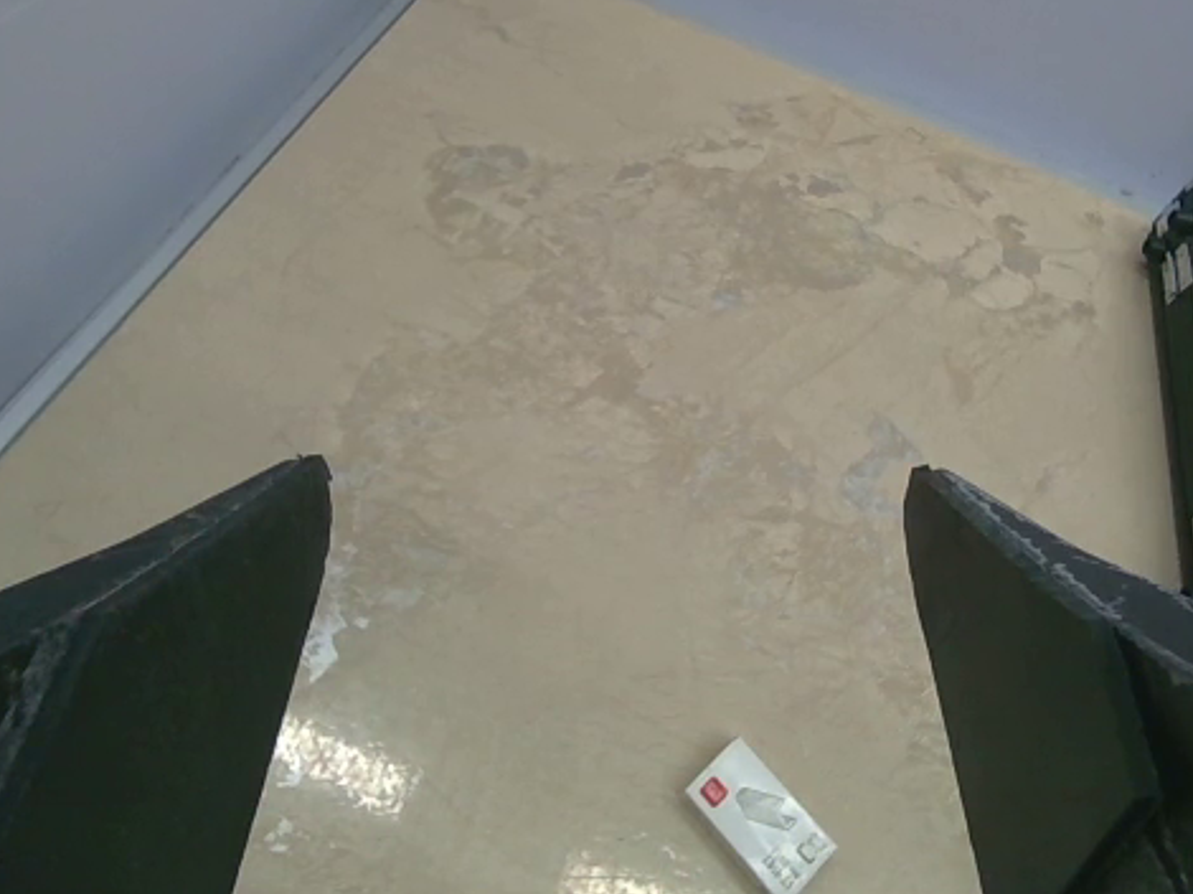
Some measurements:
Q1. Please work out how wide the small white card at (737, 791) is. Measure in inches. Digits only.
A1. 1.1

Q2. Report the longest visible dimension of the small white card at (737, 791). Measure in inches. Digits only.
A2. 2.1

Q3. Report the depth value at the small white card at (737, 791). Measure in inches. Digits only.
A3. 14.6

